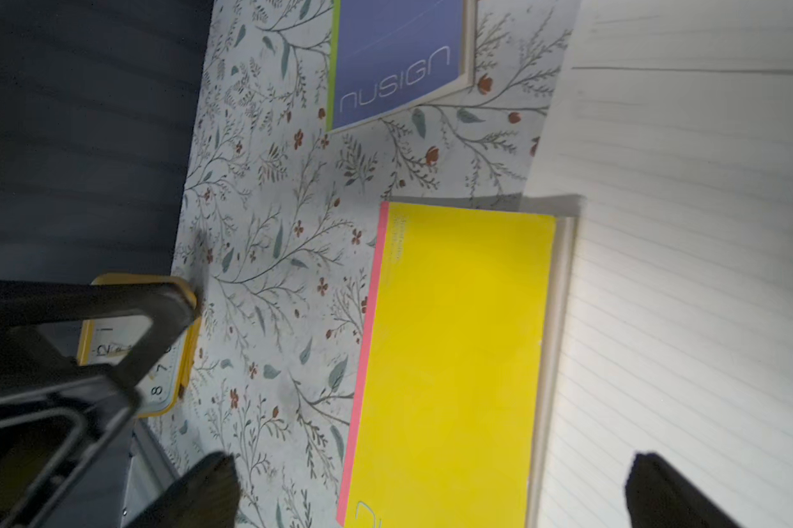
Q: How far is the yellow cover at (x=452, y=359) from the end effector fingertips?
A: Approx. 14.6cm
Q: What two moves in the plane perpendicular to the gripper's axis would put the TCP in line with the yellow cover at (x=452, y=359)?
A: Right by 0.8cm, down by 8.0cm
